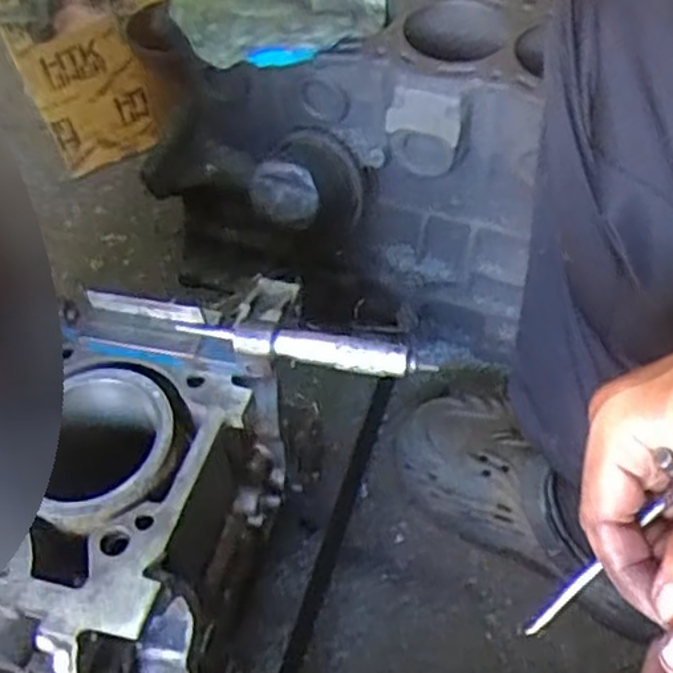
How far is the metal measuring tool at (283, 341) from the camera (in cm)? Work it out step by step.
Opposite edges: (91, 306), (416, 357)
Real size across the line of sight ≈ 17.9 cm
Size in pixels = √((416 - 91)² + (357 - 306)²) = 329 px
Focal length ≈ 830 px
Distance from the camera = focal length · real size / size in pixels = 830 · 17.9 / 329 = 45.2 cm
